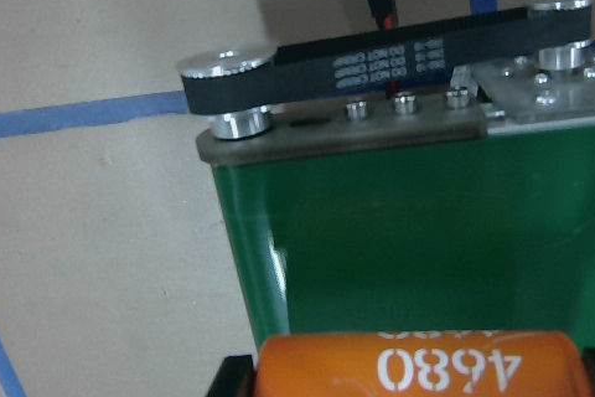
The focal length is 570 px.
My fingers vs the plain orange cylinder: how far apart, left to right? 0.3cm to the left.
